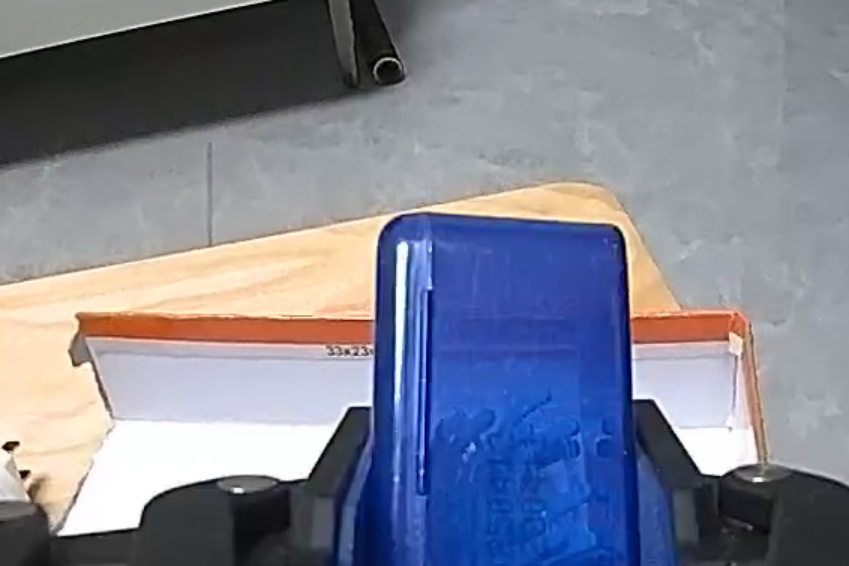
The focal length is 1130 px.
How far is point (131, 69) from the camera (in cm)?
159.0
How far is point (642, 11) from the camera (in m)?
1.606
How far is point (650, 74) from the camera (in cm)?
144.7
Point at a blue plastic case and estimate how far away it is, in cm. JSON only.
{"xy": [498, 502], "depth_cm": 11.6}
